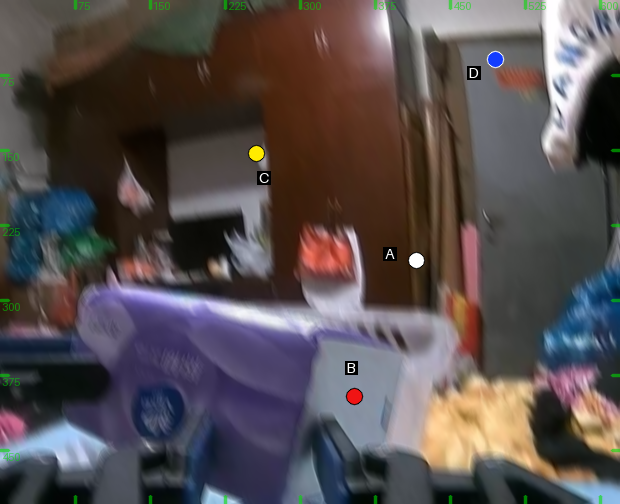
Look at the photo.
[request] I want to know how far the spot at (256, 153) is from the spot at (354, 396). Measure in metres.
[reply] Approximately 3.34 m.
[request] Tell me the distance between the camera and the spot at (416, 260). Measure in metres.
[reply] Approximately 2.61 m.
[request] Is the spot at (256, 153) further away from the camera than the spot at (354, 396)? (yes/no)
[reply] Yes.
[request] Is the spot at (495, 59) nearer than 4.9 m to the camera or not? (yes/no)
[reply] Yes.
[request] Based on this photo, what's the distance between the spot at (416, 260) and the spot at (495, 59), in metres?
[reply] Approximately 1.26 m.
